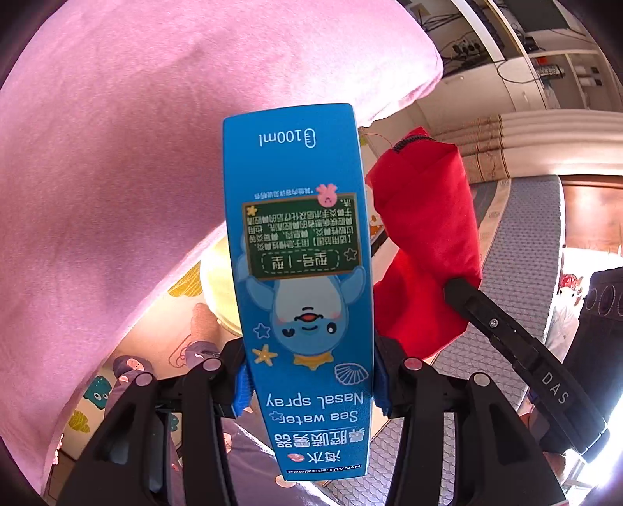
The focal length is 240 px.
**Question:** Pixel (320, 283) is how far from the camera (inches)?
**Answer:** 3.0 inches or so.

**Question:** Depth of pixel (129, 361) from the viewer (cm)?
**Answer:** Somewhere near 48.9 centimetres.

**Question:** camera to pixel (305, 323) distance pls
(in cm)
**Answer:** About 7.8 centimetres from the camera.

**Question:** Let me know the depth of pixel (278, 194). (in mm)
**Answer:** It's 73 millimetres away.

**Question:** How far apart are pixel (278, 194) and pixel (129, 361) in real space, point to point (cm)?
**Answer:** 72.6 centimetres

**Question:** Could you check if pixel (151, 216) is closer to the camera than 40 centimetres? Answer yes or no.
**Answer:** Yes.

